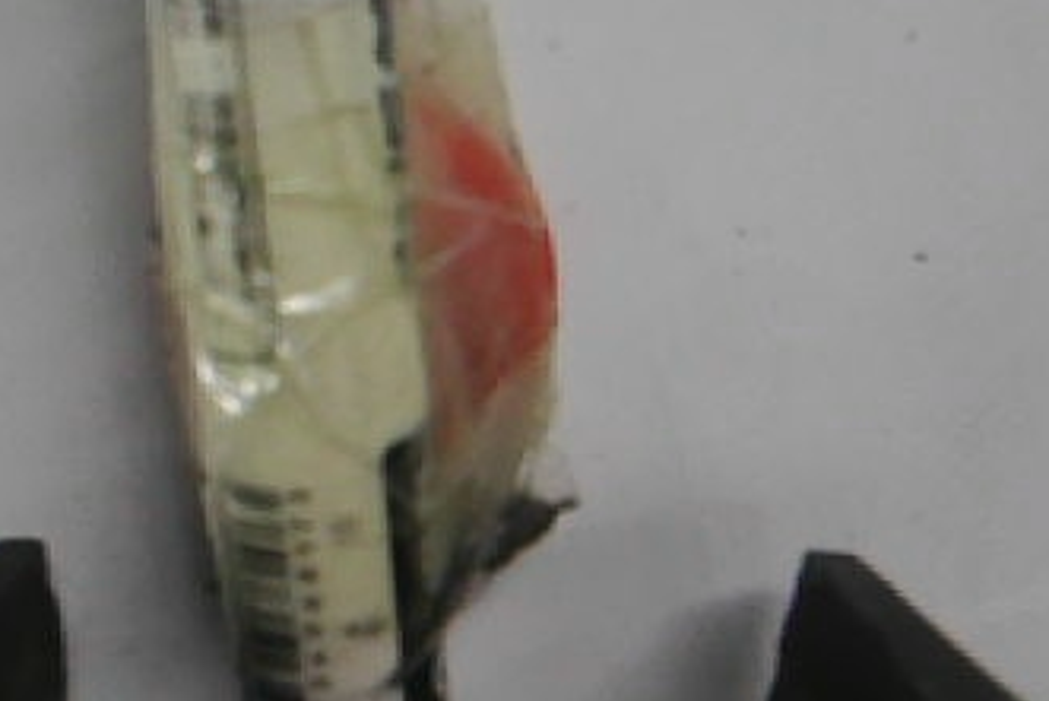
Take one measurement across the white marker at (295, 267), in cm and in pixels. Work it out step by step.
Real size ≈ 1.5 cm
Edges: (166, 282), (405, 255)
Size in pixels = √((405 - 166)² + (282 - 255)²) = 241 px
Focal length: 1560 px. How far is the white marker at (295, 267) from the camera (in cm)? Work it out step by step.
Distance = focal length × real size / size in pixels = 1560 × 1.5 / 241 = 9.7 cm
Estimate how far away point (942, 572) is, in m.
0.13
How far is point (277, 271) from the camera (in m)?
0.10
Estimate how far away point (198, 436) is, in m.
0.10
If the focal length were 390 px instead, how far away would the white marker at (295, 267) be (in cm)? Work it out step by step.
Distance = focal length × real size / size in pixels = 390 × 1.5 / 241 = 2.4 cm
